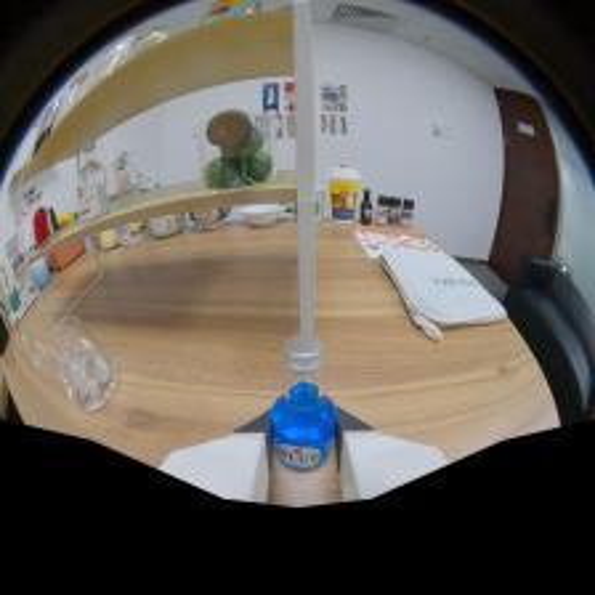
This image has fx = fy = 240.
(1) Is the small blue bottle @ (x=304, y=428) more than 6 cm from where the picture was taken? Reply YES or NO.
Solution: YES
(2) Is the spot at pixel (x=269, y=216) more than 24 cm from where the picture was taken? Reply YES or NO.
Solution: YES
(3) Is the spot at pixel (x=227, y=397) more than 30 cm from where the picture was taken? Reply YES or NO.
Solution: NO
(4) Is the thin white rod @ (x=301, y=173) more than 9 cm from where the picture was taken? Reply YES or NO.
Solution: YES
(5) Is the yellow-and-white container @ (x=343, y=195) more than 100 cm from where the picture was taken? Reply YES or NO.
Solution: NO
